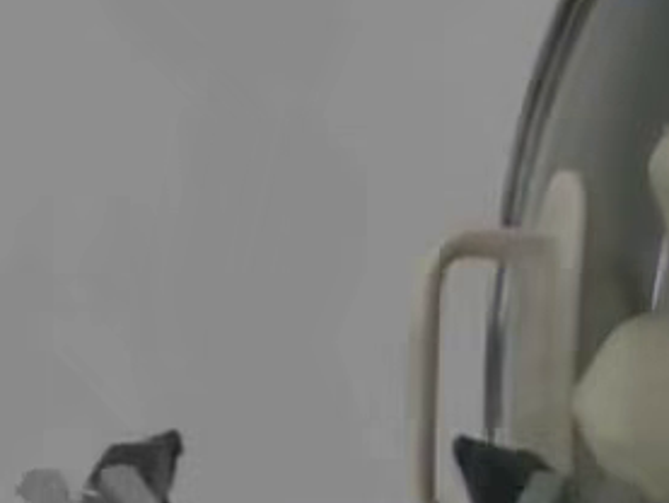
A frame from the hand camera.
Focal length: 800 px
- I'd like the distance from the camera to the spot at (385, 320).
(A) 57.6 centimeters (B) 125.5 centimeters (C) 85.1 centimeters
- (A)
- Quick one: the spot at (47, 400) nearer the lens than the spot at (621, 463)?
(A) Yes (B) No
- (B)
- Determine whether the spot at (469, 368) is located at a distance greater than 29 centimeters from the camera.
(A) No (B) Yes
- (B)
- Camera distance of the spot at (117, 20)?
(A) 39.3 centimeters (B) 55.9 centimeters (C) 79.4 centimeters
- (B)
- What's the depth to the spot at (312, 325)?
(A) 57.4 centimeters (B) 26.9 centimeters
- (A)
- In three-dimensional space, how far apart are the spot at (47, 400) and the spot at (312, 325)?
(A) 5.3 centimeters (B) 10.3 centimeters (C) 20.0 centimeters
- (C)
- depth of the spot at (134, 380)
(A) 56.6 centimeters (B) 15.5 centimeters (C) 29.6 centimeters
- (A)
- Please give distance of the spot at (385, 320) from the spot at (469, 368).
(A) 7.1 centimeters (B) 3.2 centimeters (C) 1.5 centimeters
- (A)
